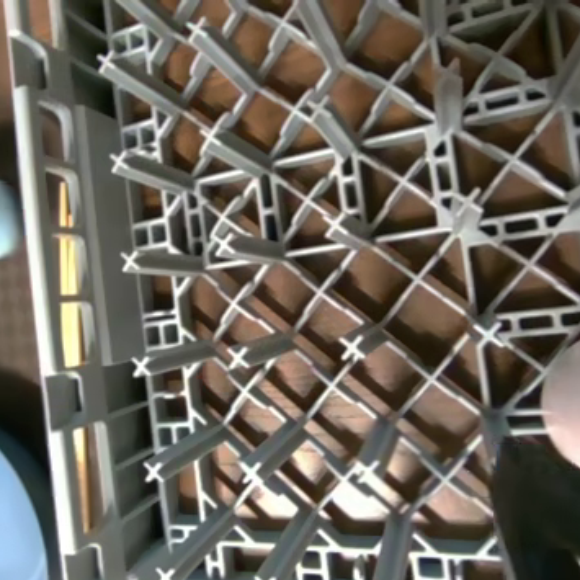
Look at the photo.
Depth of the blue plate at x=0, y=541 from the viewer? 0.423 metres
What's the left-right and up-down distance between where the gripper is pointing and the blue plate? Left: 0.183 metres, down: 0.287 metres
